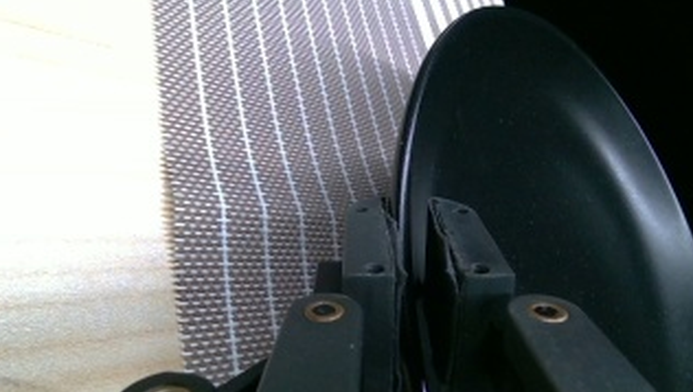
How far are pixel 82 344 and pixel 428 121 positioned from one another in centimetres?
11.6

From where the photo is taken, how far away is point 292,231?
0.14 m

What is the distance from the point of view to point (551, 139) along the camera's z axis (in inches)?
8.53

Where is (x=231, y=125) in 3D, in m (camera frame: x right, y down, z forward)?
(-0.034, -0.021, 0.145)

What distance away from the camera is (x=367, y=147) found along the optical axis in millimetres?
187

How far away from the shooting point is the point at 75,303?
0.322ft

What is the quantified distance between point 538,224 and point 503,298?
0.436 feet

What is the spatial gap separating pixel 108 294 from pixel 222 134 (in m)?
0.06

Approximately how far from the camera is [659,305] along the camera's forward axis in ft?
0.68

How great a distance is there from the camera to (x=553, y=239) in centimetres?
20.1

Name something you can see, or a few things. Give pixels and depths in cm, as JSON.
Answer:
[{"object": "pan", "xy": [551, 206], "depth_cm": 20.6}, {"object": "mat", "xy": [277, 119], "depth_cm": 16.0}]

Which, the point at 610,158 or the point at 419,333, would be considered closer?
the point at 419,333

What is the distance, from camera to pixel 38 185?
103mm

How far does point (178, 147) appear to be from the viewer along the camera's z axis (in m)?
0.13

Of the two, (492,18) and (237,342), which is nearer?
(237,342)

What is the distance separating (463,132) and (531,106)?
51mm

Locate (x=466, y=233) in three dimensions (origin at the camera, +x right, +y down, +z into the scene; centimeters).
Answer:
(2.3, 0.7, 9.2)
